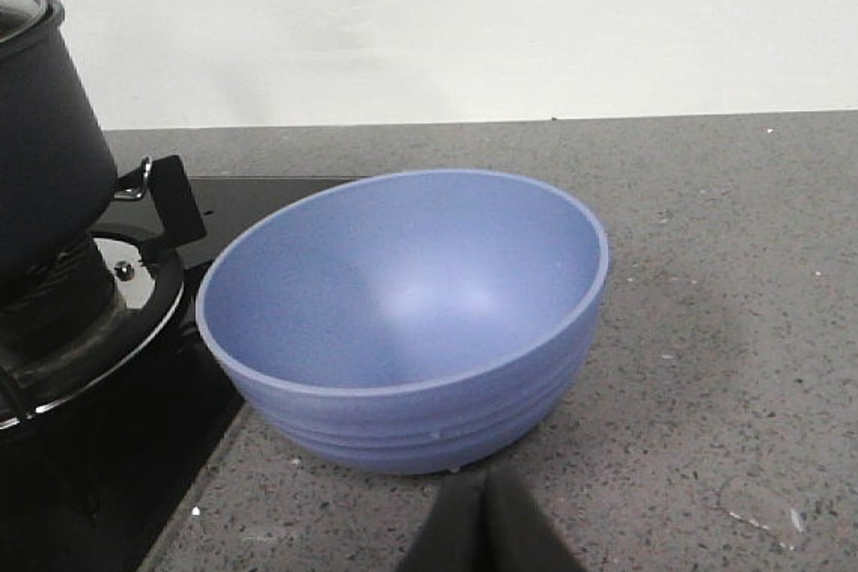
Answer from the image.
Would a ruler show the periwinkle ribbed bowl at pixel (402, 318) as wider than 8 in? No.
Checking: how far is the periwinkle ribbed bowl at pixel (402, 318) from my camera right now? 33.8 cm.
